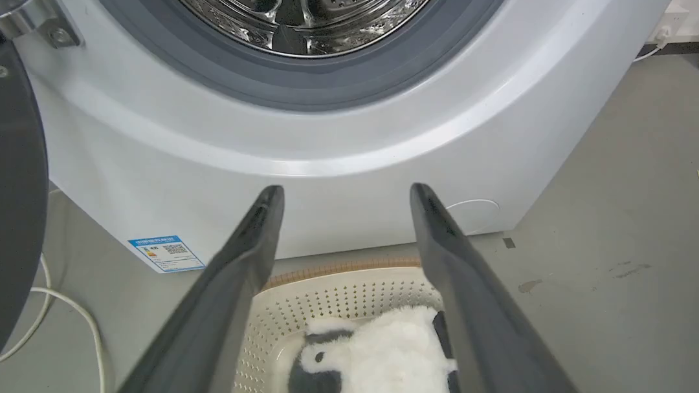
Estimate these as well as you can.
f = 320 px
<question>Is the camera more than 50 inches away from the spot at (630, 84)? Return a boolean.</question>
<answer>false</answer>
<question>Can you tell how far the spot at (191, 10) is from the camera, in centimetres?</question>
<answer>About 29.2 centimetres from the camera.</answer>
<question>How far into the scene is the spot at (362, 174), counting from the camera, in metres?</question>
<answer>Roughly 0.378 metres from the viewpoint.</answer>
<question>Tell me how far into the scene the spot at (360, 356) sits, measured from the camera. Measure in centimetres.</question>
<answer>It's roughly 37.4 centimetres from the lens.</answer>
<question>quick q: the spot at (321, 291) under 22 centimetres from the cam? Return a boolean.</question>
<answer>false</answer>
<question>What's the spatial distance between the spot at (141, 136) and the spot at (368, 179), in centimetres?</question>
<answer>I get 24.2 centimetres.</answer>
